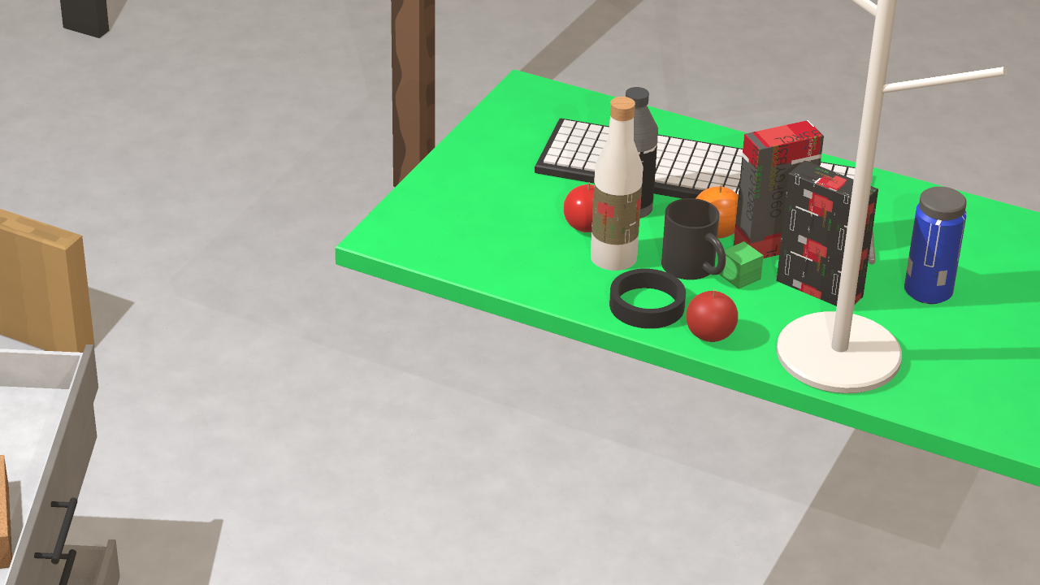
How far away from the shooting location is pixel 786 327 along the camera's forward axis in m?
2.71

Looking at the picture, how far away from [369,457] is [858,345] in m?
1.44

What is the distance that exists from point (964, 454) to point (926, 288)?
0.891ft

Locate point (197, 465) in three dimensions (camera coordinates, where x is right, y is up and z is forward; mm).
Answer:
(-569, -305, 3910)

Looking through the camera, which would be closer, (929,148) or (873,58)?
(873,58)

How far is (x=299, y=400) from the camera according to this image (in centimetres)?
406.2

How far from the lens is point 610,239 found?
2.79 meters

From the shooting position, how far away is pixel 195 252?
14.551 feet

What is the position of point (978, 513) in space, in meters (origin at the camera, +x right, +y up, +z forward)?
(0.799, -0.384, 3.856)

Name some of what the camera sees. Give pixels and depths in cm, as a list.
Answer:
- box [820, 232]: 272.9 cm
- bottle [617, 192]: 275.2 cm

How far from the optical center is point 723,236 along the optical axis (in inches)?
112.88

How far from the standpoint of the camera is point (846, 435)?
13.188 feet

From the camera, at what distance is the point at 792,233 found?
2757 millimetres

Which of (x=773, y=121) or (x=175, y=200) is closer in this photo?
(x=175, y=200)

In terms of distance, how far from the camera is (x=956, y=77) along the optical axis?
239.8 centimetres

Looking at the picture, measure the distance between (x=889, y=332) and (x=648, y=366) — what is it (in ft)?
4.86

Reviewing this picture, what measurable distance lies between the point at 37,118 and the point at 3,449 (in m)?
1.68

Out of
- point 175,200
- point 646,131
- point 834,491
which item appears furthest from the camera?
point 175,200
